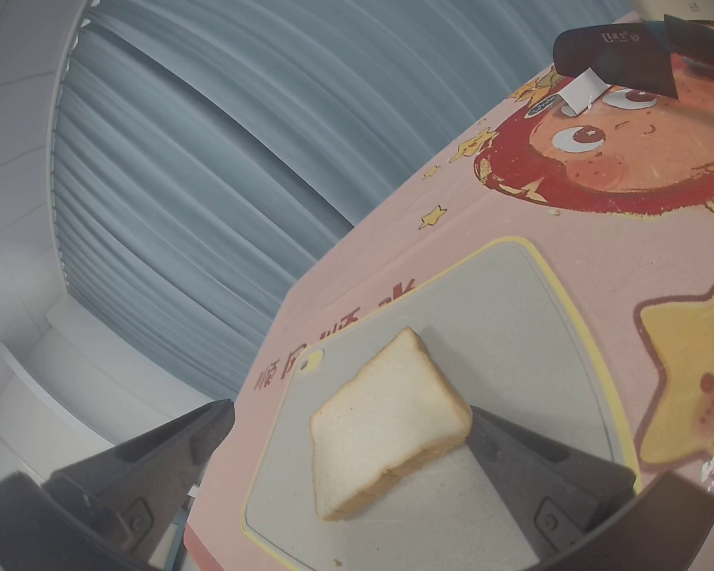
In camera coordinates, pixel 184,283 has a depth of 54.0 inches.
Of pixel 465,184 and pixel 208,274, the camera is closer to pixel 465,184.
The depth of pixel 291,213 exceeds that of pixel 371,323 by 31.7 inches.
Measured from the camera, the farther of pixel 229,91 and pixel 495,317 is pixel 229,91.
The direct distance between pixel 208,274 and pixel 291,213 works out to 28.8 inches.
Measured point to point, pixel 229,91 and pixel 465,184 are 40.6 inches apart.
